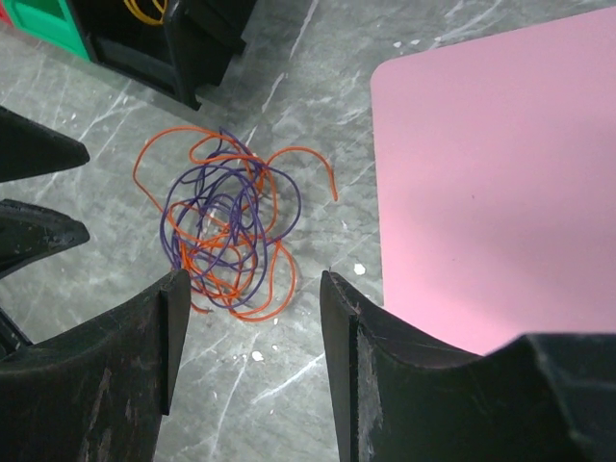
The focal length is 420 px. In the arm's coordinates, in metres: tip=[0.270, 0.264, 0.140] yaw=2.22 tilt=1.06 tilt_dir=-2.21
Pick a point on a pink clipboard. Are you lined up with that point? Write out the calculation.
Pink clipboard: pixel (522, 115)
Where the gripper would land if lowered straight down: (353, 281)
Error right in the image ≈ 0.098 m
Error up in the image ≈ 0.091 m
Image right, in the arm's axes = (cos(yaw), sin(yaw)) = (cos(2.22), sin(2.22)) = (-0.605, 0.797)
Image up, in the arm's axes = (-sin(yaw), cos(yaw)) = (-0.797, -0.605)
Move = error right × image right + error up × image up = 0.098 × (-0.605, 0.797) + 0.091 × (-0.797, -0.605) = (-0.132, 0.023) m
Target = tip + move = (0.270, 0.264) + (-0.132, 0.023) = (0.138, 0.287) m
Length of the move = √((-0.132)² + 0.023²) = 0.134 m
Lined up (within 0.02 m)? 0.134 ≥ 0.02, so no
